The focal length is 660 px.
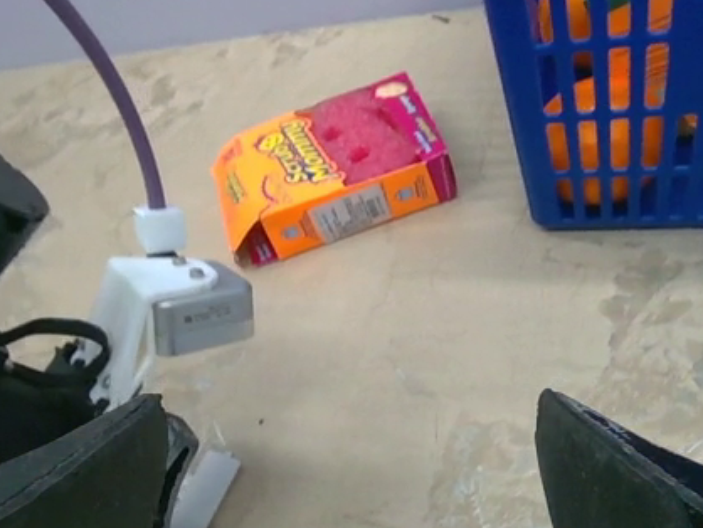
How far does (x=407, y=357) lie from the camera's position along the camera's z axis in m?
0.391

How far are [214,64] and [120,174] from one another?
15.3 cm

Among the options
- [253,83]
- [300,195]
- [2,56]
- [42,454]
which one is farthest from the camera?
[2,56]

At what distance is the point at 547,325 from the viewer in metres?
0.380

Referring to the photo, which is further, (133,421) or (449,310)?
(449,310)

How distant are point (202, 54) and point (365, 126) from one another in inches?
11.10

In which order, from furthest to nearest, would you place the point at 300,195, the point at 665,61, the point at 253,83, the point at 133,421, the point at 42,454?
the point at 253,83, the point at 300,195, the point at 665,61, the point at 133,421, the point at 42,454

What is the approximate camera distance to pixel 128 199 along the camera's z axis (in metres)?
0.559

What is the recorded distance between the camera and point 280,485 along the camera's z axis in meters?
0.358

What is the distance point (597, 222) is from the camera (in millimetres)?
404

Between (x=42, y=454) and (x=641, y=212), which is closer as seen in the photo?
(x=42, y=454)

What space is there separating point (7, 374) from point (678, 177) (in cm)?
34.5

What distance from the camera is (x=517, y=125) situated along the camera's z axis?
355 millimetres

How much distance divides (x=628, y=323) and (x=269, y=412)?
212 millimetres

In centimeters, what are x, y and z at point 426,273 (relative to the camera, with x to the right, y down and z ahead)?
(4.8, 0.7, 42.8)

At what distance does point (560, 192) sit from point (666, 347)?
0.107 metres

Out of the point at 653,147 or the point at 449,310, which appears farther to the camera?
the point at 449,310

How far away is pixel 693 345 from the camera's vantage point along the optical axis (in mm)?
349

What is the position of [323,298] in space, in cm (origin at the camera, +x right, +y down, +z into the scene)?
(-1.8, 2.3, 43.6)

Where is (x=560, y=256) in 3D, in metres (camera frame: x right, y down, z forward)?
(0.129, -0.004, 0.410)

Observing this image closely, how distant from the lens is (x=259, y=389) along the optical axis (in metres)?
0.403

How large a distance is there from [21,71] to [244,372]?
1.789ft

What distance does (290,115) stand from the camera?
0.504 meters
